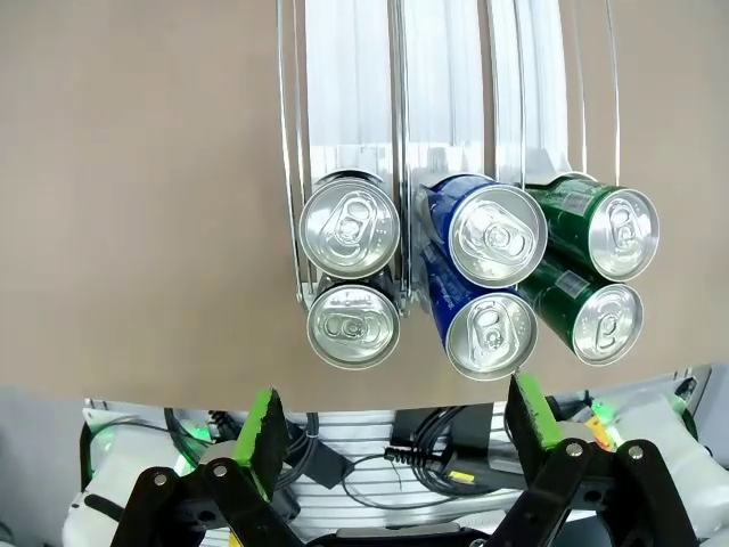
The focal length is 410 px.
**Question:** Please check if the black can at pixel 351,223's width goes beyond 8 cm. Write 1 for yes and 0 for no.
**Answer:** 0

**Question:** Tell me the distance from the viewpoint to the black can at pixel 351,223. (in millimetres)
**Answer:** roughly 207 mm

